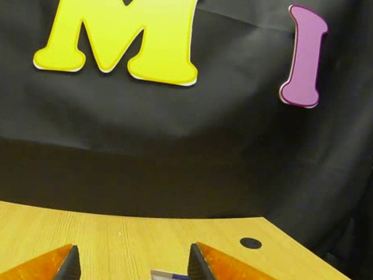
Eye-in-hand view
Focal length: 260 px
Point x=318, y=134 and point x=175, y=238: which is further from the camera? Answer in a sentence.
Of point x=318, y=134 and point x=175, y=238, the more distant from the viewpoint is point x=318, y=134.
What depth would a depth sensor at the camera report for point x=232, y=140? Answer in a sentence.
Point x=232, y=140 lies at roughly 57.8 cm from the camera.
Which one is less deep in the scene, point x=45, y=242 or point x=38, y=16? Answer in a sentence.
Of point x=45, y=242 and point x=38, y=16, the one in front from the camera's view is point x=45, y=242.
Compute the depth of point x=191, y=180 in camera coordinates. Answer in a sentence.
The photo places point x=191, y=180 at a depth of 57.6 cm.
